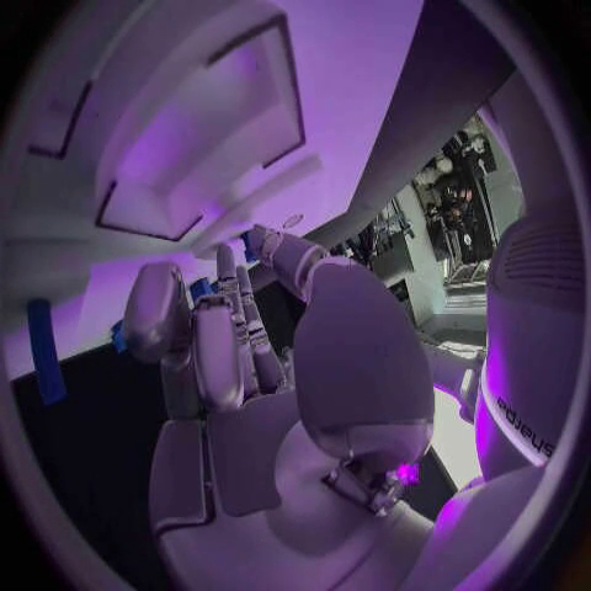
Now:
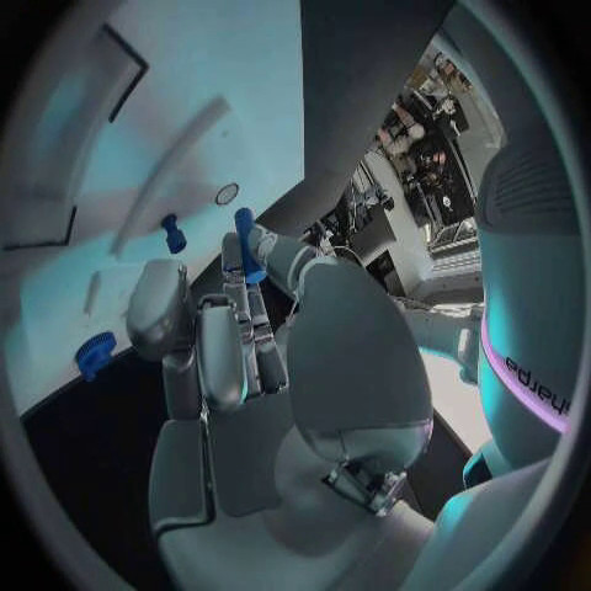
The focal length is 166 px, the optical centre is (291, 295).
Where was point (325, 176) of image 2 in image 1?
[362, 209]
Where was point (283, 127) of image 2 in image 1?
[347, 178]
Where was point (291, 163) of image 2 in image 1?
[341, 201]
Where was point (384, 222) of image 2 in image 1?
[404, 250]
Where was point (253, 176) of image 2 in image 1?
[313, 209]
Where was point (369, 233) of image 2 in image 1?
[389, 259]
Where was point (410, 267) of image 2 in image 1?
[424, 299]
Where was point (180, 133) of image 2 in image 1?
[282, 175]
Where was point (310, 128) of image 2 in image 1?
[364, 178]
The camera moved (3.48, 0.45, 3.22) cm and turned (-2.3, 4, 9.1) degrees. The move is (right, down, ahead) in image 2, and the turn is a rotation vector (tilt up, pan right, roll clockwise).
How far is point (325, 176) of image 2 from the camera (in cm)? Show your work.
Match in image 1: (362, 209)
Lens distortion: too large to triangulate
Estimated depth ≈ 27.1 cm
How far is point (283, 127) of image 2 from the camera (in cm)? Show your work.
Match in image 1: (347, 178)
Lens distortion: too large to triangulate
Estimated depth ≈ 10.6 cm
